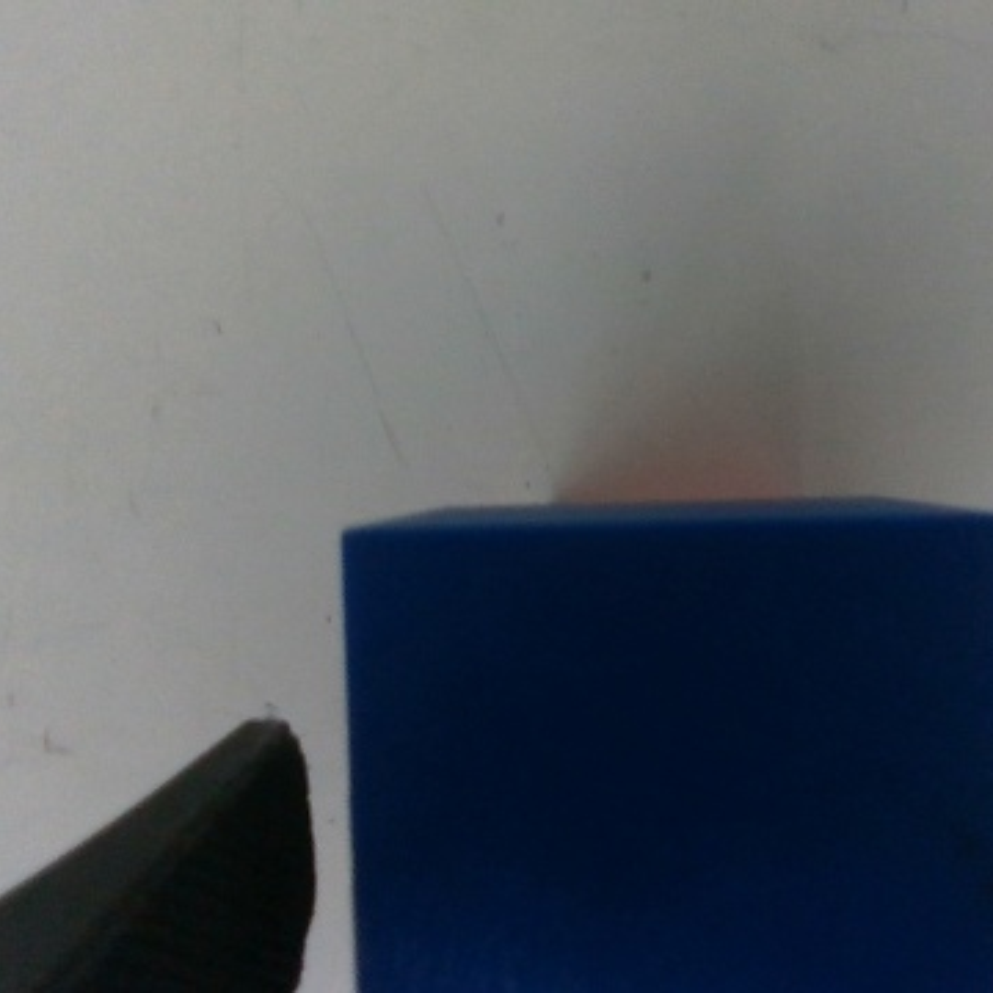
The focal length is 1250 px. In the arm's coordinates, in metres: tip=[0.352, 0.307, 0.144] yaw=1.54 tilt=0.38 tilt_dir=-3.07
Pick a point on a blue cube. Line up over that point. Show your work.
Blue cube: at (679, 693)
Where the gripper would land: (683, 785)
Error right in the picture ≈ 0.000 m
Error up in the picture ≈ 0.010 m
Picture right, in the arm's axes = (cos(yaw), sin(yaw)) = (cos(1.54), sin(1.54)) = (0.031, 1.000)
Picture up, in the arm's axes = (-sin(yaw), cos(yaw)) = (-1.000, 0.031)
Move = error right · picture right + error up · picture up = 0.000 · (0.031, 1.000) + 0.010 · (-1.000, 0.031) = (-0.010, 0.000) m
New position = tip + move = (0.352, 0.307) + (-0.010, 0.000) = (0.342, 0.307) m
Distance to move = √((-0.010)² + 0.000²) = 0.010 m
Lined up before moving (within 0.02 m)? 0.010 < 0.02, so yes
